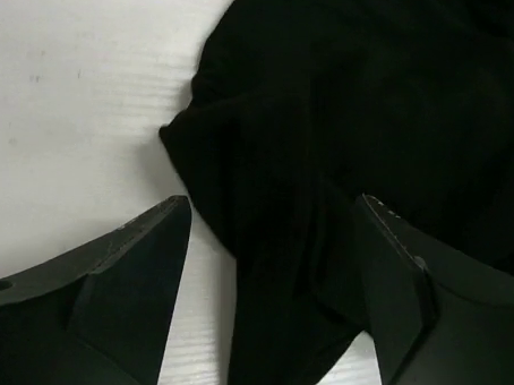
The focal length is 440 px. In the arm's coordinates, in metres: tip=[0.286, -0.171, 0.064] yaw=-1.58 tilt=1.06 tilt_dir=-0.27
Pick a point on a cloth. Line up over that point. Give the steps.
Cloth: at (388, 62)
Going straight down, the gripper lands at: (236, 207)
Gap right in the picture ≈ 0.082 m
Gap up in the picture ≈ 0.074 m
Picture right, in the arm's axes = (cos(yaw), sin(yaw)) = (cos(-1.58), sin(-1.58)) = (-0.009, -1.000)
Picture up, in the arm's axes = (-sin(yaw), cos(yaw)) = (1.000, -0.009)
Move = gap right × picture right + gap up × picture up = 0.082 × (-0.009, -1.000) + 0.074 × (1.000, -0.009) = (0.073, -0.083) m
Goal = tip + move = (0.286, -0.171) + (0.073, -0.083) = (0.359, -0.254) m
Distance to move = √(0.073² + (-0.083)²) = 0.111 m
Already lined up (within 0.02 m)? 0.111 ≥ 0.02, so no
